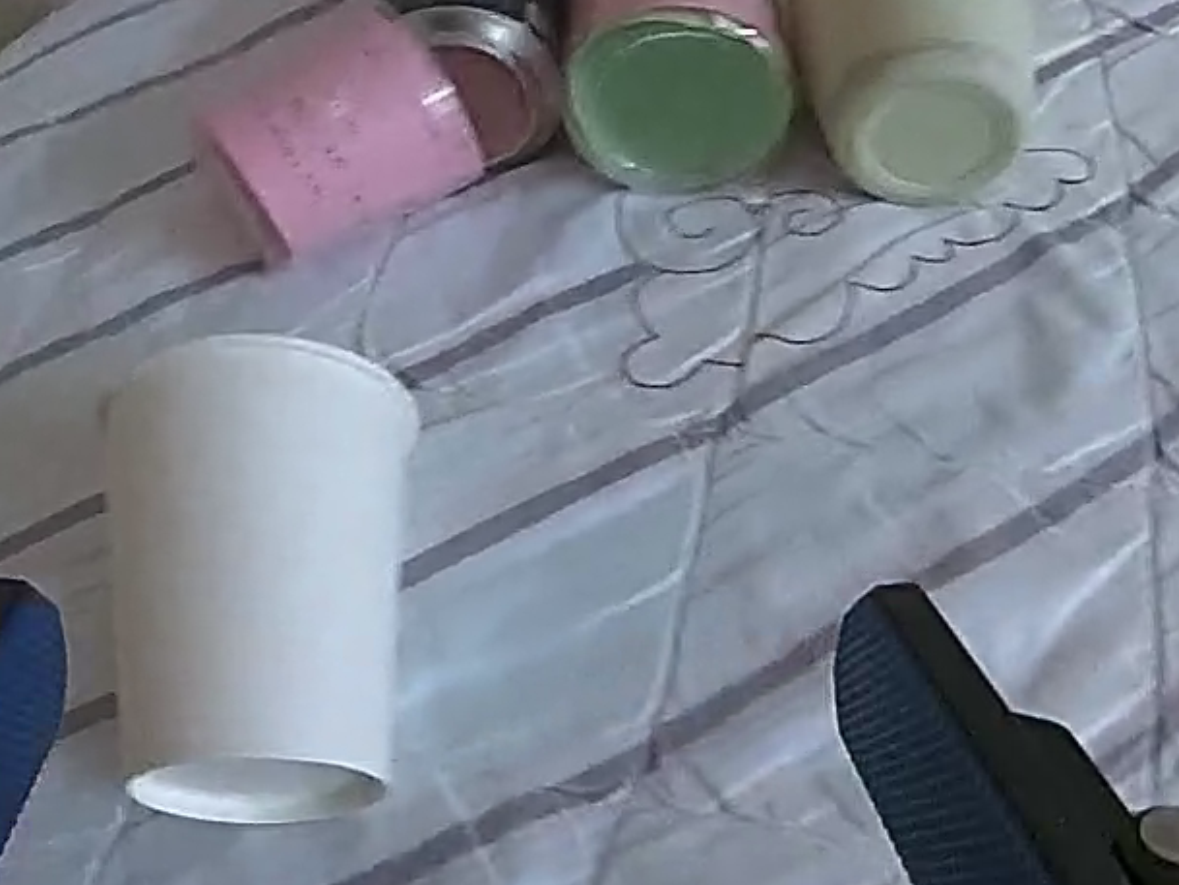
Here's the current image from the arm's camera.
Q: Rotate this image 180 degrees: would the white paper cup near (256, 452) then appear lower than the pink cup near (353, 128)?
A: No
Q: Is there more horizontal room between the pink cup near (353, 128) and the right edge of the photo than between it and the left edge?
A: Yes
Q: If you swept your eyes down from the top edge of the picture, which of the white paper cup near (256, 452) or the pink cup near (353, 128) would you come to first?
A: The pink cup
